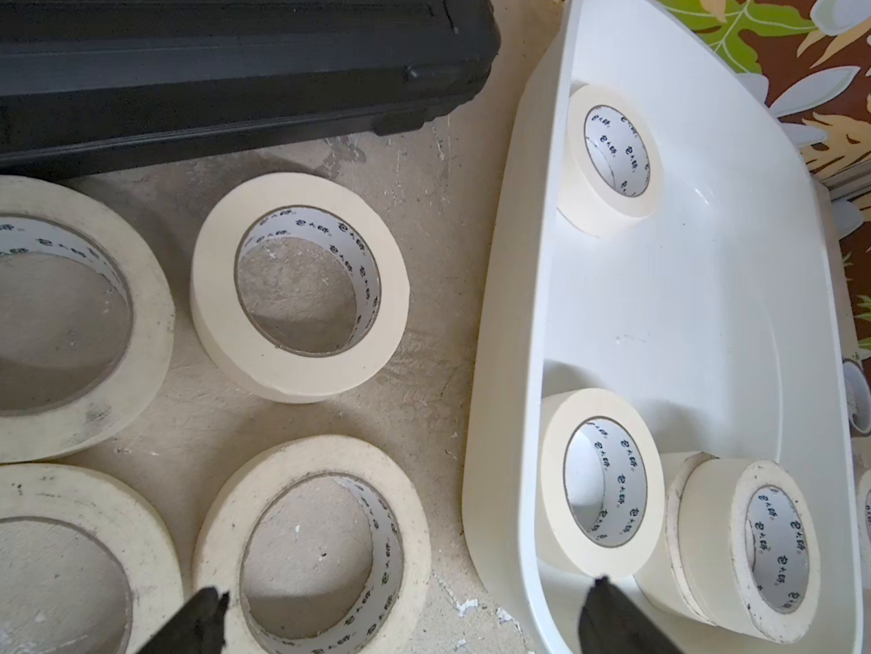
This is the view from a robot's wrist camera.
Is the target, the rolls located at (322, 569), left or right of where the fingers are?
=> Pretty sure it's left.
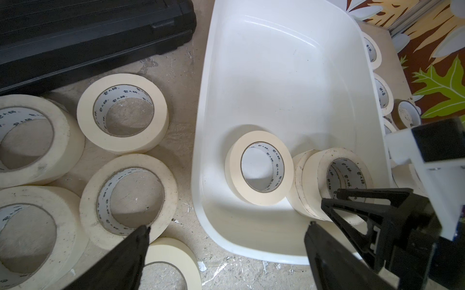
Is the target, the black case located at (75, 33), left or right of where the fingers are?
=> Pretty sure it's left.
